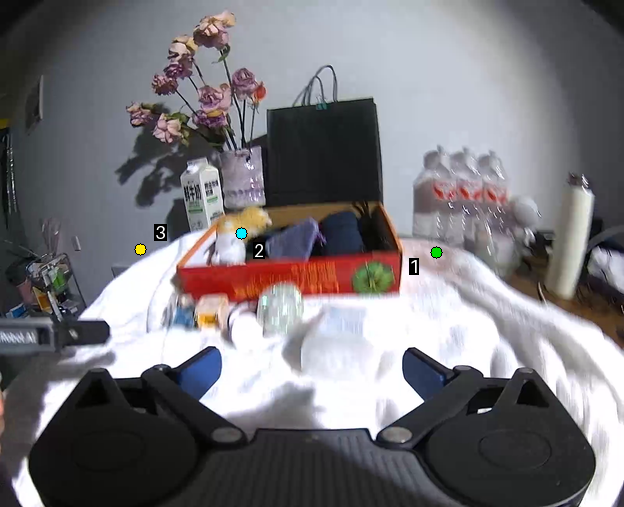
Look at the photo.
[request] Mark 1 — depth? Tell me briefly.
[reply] From the lens, mark 1 is about 44.5 centimeters away.
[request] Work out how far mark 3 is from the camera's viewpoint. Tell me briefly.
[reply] In this image, the depth of mark 3 is roughly 104.1 centimeters.
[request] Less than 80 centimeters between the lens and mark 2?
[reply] Yes
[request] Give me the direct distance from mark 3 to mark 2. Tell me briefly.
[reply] A string stretched from mark 3 to mark 2 would measure 79.6 centimeters.
